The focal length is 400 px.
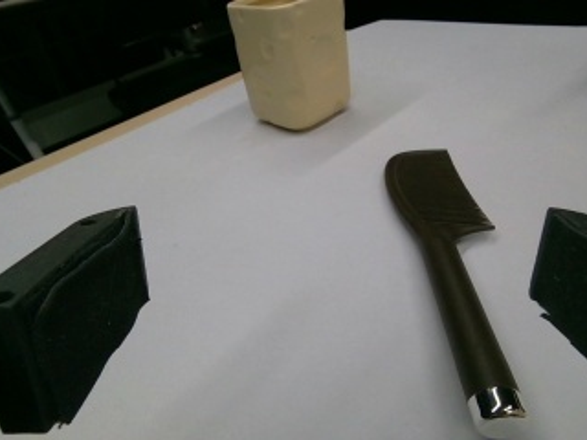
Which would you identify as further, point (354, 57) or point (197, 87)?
point (197, 87)

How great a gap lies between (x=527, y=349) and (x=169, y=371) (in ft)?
0.53

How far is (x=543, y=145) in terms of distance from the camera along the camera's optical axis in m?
0.29

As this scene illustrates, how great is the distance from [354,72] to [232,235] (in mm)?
313

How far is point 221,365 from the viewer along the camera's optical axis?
186mm

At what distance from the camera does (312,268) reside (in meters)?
0.23

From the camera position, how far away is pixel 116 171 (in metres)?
0.36

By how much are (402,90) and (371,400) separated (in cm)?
34.2

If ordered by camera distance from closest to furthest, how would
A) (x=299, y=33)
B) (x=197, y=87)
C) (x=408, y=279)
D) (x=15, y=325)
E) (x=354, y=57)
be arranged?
1. (x=15, y=325)
2. (x=408, y=279)
3. (x=299, y=33)
4. (x=354, y=57)
5. (x=197, y=87)

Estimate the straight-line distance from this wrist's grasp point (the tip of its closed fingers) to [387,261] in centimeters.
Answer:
12.0

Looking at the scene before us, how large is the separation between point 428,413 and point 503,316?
62 mm

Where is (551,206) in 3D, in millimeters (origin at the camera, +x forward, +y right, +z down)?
(237, 159, -8)

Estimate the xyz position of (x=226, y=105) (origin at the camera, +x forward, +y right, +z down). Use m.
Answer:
(0.456, -0.076, -0.130)

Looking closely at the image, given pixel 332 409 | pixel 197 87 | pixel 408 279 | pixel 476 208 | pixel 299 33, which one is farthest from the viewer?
pixel 197 87

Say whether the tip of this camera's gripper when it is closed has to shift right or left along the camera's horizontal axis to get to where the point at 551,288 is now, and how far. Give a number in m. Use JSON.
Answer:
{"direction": "right", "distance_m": 0.039}

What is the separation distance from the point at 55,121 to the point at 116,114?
232mm

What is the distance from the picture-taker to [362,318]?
0.19 m

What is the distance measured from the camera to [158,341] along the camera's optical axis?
0.20 meters

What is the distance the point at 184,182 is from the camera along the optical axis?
1.082ft

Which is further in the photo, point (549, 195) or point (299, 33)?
point (299, 33)

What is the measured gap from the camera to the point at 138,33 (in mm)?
1098

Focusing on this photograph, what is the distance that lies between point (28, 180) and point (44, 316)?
0.38 meters

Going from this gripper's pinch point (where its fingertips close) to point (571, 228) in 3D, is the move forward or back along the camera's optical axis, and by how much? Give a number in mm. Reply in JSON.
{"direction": "back", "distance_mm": 36}

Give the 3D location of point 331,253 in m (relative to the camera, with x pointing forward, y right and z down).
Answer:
(0.234, 0.022, 0.020)

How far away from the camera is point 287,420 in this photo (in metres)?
0.16

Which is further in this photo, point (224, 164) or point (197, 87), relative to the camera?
point (197, 87)

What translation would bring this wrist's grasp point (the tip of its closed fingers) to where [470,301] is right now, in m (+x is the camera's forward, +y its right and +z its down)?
(0.059, 0.063, 0.034)
